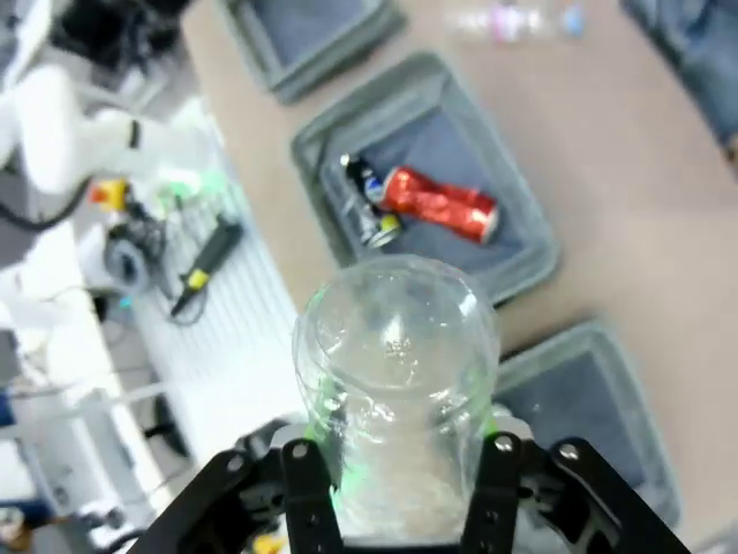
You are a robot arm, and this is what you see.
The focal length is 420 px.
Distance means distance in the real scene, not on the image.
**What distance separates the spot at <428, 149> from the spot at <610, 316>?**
It's about 29.3 centimetres.

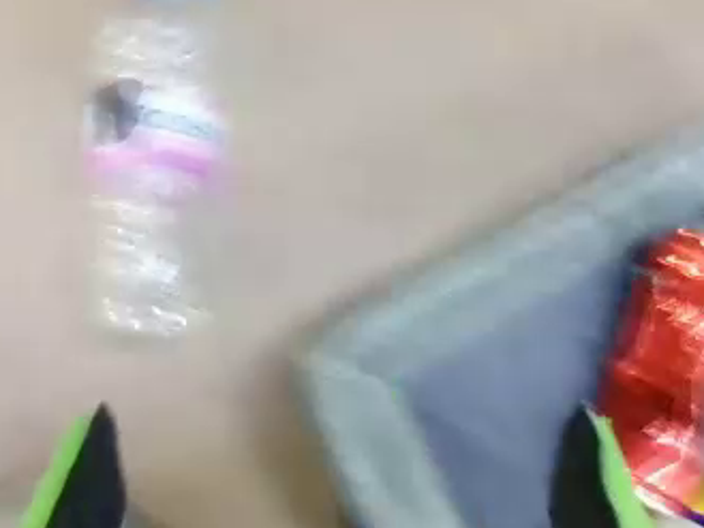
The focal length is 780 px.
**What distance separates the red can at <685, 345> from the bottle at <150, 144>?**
It's about 24.2 centimetres.

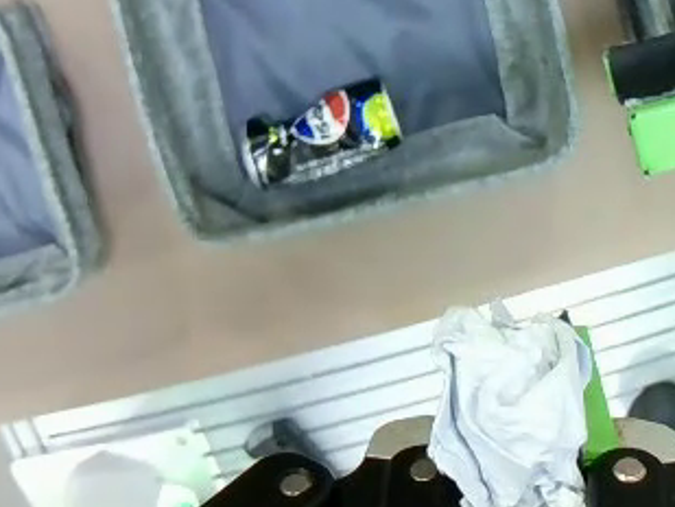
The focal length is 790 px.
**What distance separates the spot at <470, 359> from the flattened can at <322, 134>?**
It's about 44.7 centimetres.

